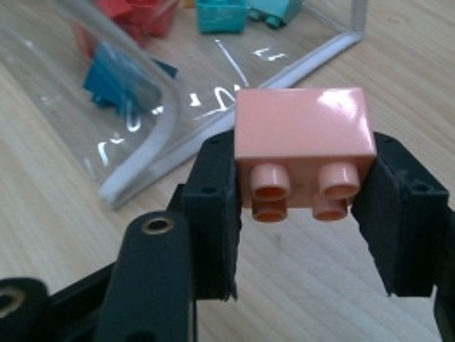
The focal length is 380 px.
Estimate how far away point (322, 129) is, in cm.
8.7
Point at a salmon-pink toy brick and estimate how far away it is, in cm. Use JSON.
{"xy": [304, 139], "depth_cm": 8.6}
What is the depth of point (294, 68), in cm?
23.6
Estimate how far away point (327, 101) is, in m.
0.092
